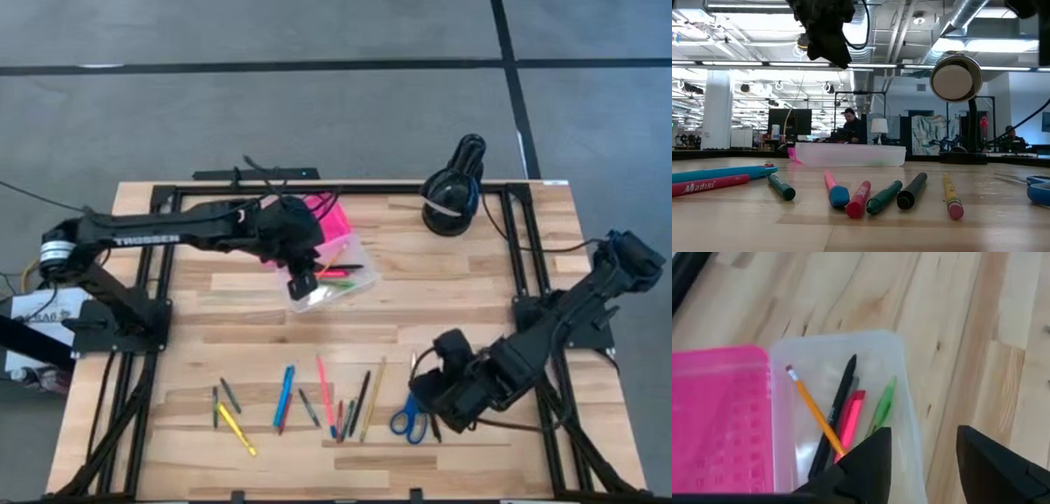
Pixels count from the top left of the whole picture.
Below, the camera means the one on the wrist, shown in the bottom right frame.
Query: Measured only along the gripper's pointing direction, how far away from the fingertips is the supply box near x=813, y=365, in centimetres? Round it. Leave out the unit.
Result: 21
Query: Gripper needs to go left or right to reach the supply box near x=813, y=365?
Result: left
